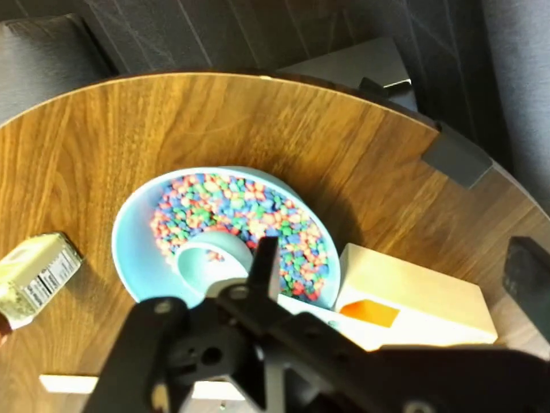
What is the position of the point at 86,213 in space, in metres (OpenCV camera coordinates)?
(-0.174, 0.006, 0.407)

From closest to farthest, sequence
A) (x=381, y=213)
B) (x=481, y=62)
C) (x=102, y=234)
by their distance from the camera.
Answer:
1. (x=381, y=213)
2. (x=102, y=234)
3. (x=481, y=62)

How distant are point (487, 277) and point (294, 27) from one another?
1069 millimetres

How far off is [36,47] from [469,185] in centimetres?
118.2

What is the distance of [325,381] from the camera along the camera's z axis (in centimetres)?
7.8

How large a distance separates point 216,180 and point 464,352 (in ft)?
0.788

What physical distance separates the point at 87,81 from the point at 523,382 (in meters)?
1.379

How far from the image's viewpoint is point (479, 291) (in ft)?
1.199

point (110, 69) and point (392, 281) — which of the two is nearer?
point (392, 281)

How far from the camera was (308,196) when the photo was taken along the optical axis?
356 mm

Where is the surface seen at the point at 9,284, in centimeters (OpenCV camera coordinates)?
(-21.3, 6.3, 36.0)

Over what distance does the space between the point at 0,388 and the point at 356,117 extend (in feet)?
1.937

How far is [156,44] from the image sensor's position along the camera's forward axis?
53.11 inches

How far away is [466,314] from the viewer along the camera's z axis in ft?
1.092

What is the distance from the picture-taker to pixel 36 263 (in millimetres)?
387

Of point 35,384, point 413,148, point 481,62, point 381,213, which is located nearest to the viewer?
point 413,148

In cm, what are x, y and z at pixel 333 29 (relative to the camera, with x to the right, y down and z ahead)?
(17.4, -52.1, 122.9)

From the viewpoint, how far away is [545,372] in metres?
0.074

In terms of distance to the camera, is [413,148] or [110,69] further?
[110,69]

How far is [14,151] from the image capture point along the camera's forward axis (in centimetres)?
38.4

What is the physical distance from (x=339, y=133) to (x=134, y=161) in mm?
175

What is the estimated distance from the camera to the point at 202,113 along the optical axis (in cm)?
33.6

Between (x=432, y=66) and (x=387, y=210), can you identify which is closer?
(x=387, y=210)
